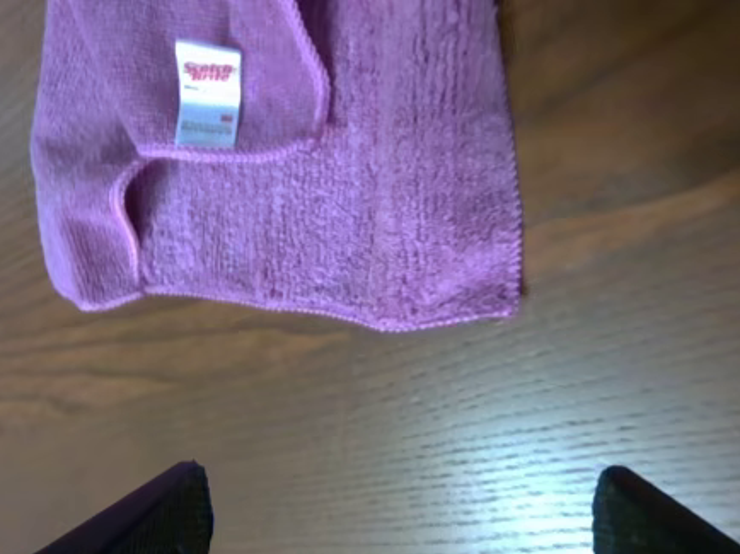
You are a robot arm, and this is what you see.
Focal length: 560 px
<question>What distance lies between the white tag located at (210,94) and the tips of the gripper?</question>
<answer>Roughly 157 millimeters</answer>
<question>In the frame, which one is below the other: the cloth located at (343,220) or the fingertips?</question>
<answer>The fingertips</answer>
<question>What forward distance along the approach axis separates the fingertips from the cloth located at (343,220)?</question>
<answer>Roughly 119 millimeters</answer>
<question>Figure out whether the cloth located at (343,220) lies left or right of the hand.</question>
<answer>Left</answer>
